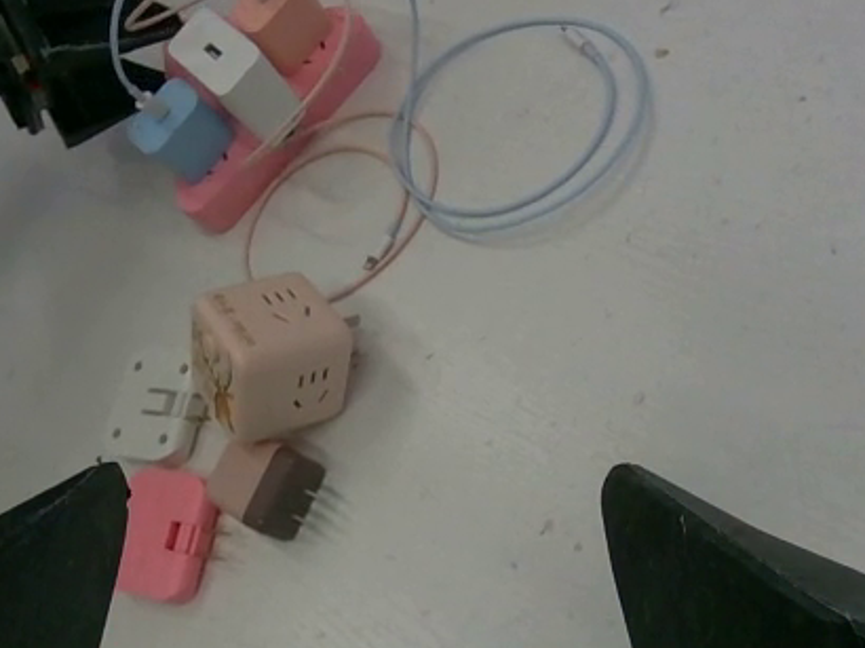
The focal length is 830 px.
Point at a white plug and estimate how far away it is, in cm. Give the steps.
Pixel: (212, 49)
Edges: (184, 25), (289, 123)
Span in the image = sqrt((289 - 184)^2 + (123 - 25)^2) = 144 px
Real span ≈ 7.2 cm
Distance = focal length * real span / span in the image = 830 * 7.2 / 144 = 41.5 cm
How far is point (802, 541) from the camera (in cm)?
29.2
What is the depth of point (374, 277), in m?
0.43
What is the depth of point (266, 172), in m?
0.48
